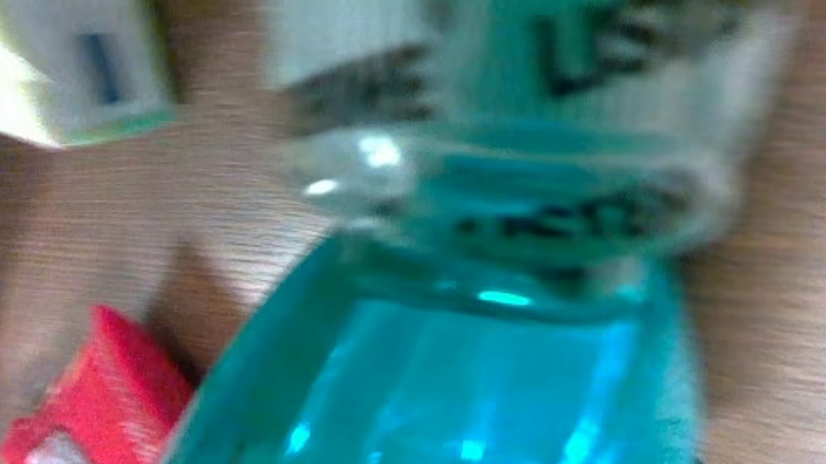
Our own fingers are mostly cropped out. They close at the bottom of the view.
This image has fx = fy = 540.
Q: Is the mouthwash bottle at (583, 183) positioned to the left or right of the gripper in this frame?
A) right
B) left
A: A
